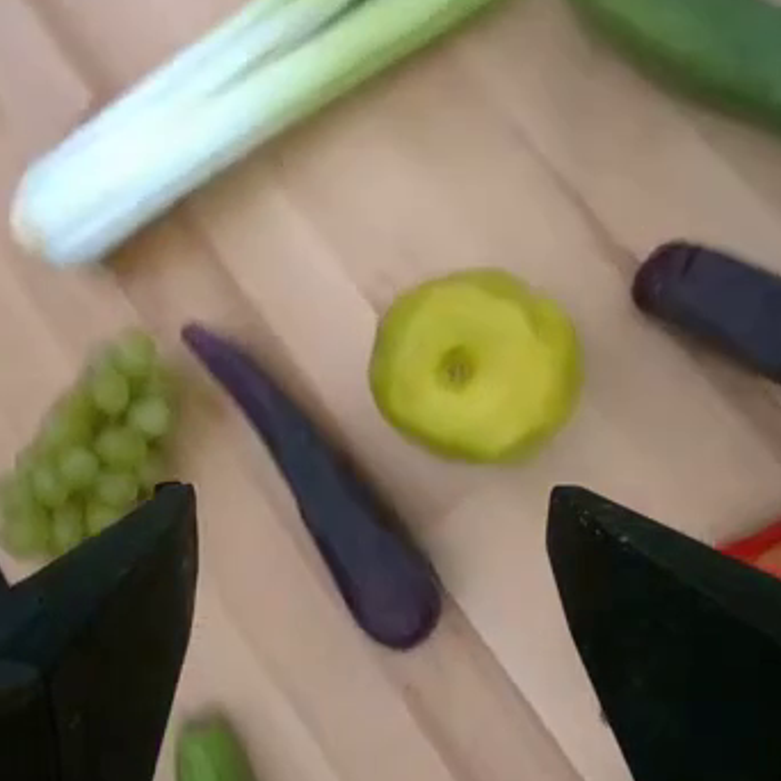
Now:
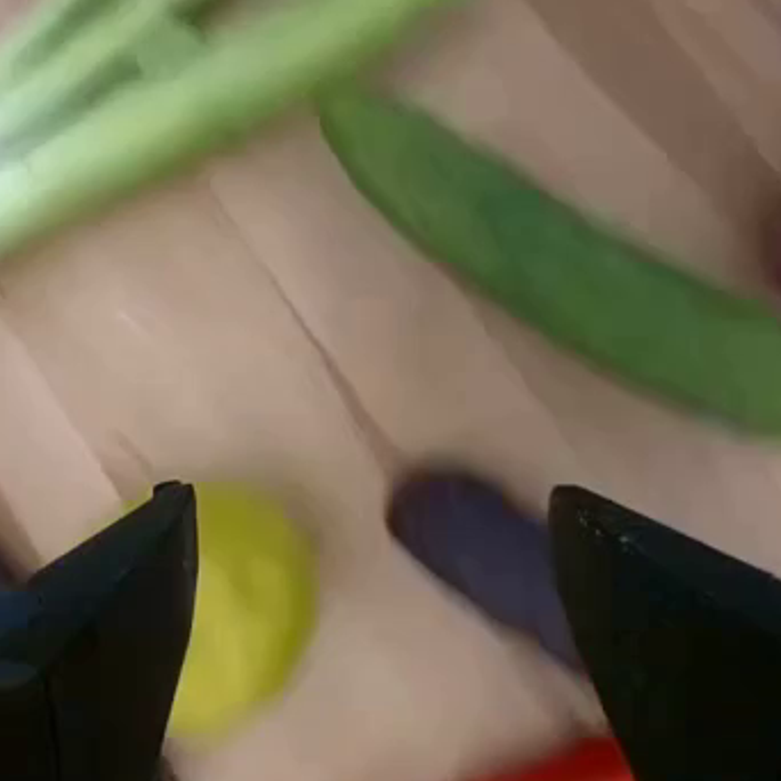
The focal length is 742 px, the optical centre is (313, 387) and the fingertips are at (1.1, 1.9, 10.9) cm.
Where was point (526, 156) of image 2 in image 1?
out of view
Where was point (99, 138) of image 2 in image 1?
[381, 16]
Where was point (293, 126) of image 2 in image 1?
out of view
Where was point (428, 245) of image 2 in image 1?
[658, 60]
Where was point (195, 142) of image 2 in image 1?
[460, 11]
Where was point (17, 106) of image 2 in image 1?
[311, 3]
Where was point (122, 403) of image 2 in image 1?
[385, 248]
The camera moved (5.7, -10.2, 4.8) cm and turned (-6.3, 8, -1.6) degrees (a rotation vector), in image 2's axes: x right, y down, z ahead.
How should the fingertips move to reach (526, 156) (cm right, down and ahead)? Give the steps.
In image 1: out of view, so can't triangulate
Depth by eye ≈ 22.8 cm
Right of the camera = (x - centre x) * depth / focal length = (526 - 313) * 22.8 / 742 = 6.5 cm
Down from the camera = (y - centre y) * depth / focal length = (156 - 387) * 22.8 / 742 = -7.1 cm
From the fingertips = (right, down, depth) - fingertips = (6.5, -7.1, 22.8) - (1.1, 1.9, 10.9) = (5.4, -9.0, 11.9) cm
Would closing now pinch that exact spot? no
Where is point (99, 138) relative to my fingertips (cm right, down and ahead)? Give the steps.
In image 1: (381, 16)
Lens distortion: small
With the camera's turn undone = (381, 16) rotated by (6.3, -8, 1.6) degrees = (290, -90)
Disparity in y = -90 - 138 = -228 px
Pixels from centre = -90 - 387 = -477 px
Depth = (focal length * move down - pixels from centre * move ahead) / disparity = (742 * (-10.2) - (-477) * 4.8) / (-228) = (-7568.4 - (-2289.6)) / (-228) = -5278.8 / (-228) = 23.2 cm
Right of the camera = (x - centre x) * depth / focal length = (99 - 313) * 23.2 / 742 = -6.7 cm
Down from the camera = (y - centre y) * depth / focal length = (138 - 387) * 23.2 / 742 = -7.8 cm
From the fingertips = (right, down, depth) - fingertips = (-6.7, -7.8, 23.2) - (1.1, 1.9, 10.9) = (-7.8, -9.7, 12.3) cm
Would closing now pinch that exact spot? no
